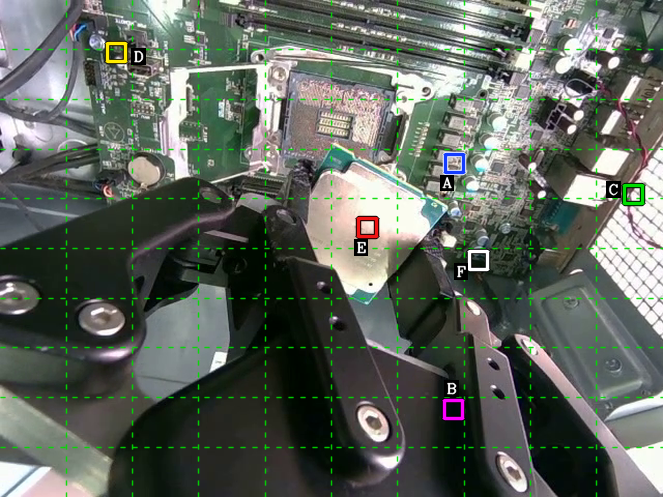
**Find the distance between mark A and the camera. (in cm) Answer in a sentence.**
I'd say 25.5 centimeters.

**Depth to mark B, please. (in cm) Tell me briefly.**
8.5 centimeters.

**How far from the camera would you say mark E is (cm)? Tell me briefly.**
14.1 centimeters or so.

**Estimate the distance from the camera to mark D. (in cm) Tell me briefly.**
22.2 centimeters.

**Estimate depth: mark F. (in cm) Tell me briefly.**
Maybe 29.8 centimeters.

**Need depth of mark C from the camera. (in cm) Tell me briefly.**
Approximately 22.0 centimeters.

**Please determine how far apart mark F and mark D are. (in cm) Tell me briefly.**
Estimated: 26.5 centimeters.

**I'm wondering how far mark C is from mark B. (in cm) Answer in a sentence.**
My estimate is 20.3 centimeters.

